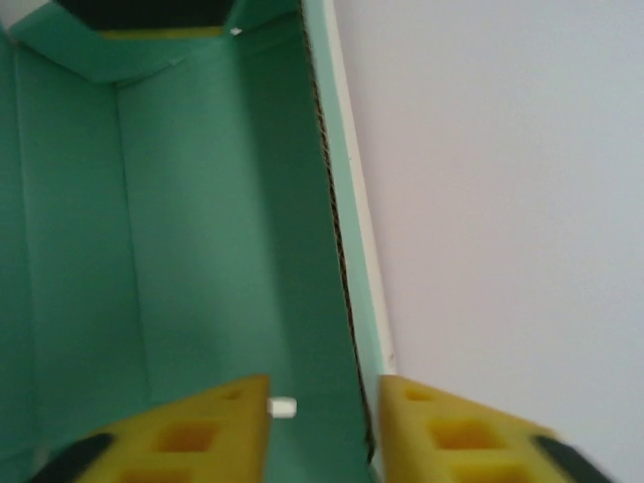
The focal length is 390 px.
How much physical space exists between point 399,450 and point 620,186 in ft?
1.49

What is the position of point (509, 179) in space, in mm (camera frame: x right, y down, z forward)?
(213, -70, 448)

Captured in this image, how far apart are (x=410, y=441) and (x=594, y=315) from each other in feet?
1.59

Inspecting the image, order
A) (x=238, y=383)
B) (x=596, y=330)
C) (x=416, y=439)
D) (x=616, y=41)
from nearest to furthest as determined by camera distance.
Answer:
(x=416, y=439) < (x=238, y=383) < (x=616, y=41) < (x=596, y=330)

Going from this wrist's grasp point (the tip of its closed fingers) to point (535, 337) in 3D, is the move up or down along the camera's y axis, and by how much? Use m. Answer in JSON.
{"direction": "down", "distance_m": 0.083}

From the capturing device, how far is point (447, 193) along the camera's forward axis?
483 millimetres

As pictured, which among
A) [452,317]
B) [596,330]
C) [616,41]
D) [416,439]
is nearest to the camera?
[416,439]

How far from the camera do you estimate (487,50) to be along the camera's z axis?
0.42 m

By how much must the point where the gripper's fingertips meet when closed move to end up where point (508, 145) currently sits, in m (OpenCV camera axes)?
(0.207, -0.143, 0.346)

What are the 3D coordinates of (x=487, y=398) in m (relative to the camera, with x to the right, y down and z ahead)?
(0.221, 0.214, 0.527)

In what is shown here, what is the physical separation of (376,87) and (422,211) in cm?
16.6

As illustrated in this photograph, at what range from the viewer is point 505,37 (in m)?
0.41

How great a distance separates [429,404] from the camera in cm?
7.5

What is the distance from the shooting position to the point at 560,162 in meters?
0.42

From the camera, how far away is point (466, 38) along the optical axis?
0.43 m

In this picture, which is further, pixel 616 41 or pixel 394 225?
pixel 394 225

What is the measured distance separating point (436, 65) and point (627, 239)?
0.28m

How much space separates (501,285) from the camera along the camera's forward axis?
48.2cm

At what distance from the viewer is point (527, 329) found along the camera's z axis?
481 mm

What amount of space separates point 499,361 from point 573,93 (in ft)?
1.08

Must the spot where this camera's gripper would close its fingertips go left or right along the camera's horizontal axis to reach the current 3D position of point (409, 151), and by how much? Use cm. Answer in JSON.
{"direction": "right", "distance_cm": 10.5}

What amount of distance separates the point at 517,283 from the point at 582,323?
0.08m

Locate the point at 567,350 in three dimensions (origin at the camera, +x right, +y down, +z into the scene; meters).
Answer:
(0.292, 0.132, 0.466)

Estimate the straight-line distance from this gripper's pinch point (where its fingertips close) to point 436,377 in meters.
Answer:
0.51

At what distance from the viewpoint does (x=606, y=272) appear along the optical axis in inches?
16.85

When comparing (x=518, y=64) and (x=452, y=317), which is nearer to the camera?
(x=518, y=64)

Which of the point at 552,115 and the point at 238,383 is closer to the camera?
the point at 238,383
